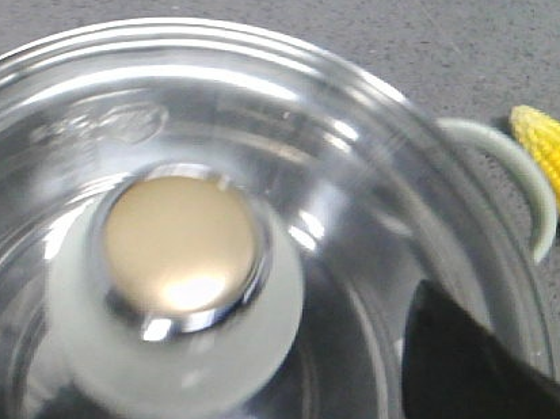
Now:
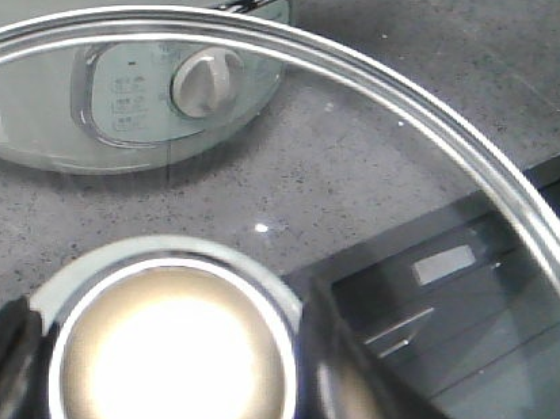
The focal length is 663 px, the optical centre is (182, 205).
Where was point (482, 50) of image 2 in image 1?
out of view
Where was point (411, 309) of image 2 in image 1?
out of view
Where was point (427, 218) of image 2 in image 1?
out of view
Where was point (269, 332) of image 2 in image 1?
moved
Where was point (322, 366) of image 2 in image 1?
moved
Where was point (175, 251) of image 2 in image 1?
moved
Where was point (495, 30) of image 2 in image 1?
out of view
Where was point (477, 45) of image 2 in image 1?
out of view
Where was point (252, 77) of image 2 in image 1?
out of view
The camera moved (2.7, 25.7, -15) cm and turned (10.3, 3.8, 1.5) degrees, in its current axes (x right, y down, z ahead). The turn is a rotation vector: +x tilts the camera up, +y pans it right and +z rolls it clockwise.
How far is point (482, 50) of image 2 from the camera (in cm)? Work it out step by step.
In image 1: out of view, so can't triangulate
Depth ≈ 49.6 cm
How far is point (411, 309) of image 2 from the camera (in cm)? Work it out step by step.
In image 1: out of view, so can't triangulate
Depth ≈ 36.0 cm
